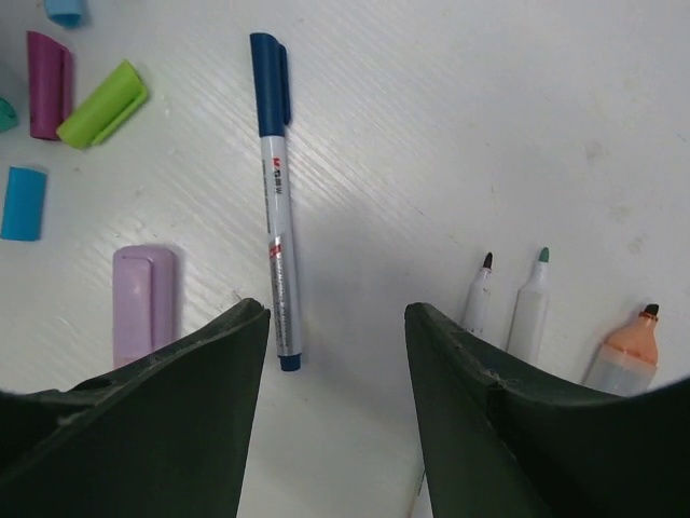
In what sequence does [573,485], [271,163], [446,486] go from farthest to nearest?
1. [271,163]
2. [446,486]
3. [573,485]

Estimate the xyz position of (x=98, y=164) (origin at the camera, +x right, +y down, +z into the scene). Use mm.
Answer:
(-105, -39, 181)

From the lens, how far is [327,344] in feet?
0.619

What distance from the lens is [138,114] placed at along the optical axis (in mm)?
180

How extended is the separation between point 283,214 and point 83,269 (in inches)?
3.60

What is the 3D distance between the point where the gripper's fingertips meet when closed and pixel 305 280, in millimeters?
41

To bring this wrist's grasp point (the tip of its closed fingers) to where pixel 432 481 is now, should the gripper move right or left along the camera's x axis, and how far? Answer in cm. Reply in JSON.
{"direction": "right", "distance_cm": 2.6}

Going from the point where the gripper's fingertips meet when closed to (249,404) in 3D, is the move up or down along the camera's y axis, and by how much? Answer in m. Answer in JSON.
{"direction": "down", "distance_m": 0.025}

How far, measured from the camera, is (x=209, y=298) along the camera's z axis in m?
0.186

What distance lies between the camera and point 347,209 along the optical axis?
7.28 inches

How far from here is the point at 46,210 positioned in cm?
18.1

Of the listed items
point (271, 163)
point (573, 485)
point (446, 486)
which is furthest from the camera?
point (271, 163)

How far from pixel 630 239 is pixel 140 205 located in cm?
21.8

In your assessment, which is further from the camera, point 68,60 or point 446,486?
point 68,60

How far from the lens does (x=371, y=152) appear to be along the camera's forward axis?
0.602 ft

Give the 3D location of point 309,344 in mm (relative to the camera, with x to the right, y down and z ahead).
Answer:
(-14, 40, 188)

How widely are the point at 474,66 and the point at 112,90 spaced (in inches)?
5.98

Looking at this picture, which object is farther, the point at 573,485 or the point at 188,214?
the point at 188,214

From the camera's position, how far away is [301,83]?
18.1 centimetres

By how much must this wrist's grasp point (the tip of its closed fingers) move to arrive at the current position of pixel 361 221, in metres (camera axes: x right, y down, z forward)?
(0.011, -0.033, 0.036)

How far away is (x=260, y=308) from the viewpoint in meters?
0.141

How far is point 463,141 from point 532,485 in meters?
0.152

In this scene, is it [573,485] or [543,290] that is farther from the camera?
[543,290]

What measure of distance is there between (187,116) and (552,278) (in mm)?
176

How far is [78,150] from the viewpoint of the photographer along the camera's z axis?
180mm

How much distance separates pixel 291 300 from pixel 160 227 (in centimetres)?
6.6

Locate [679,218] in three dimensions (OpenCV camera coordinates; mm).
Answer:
(152, -17, 189)
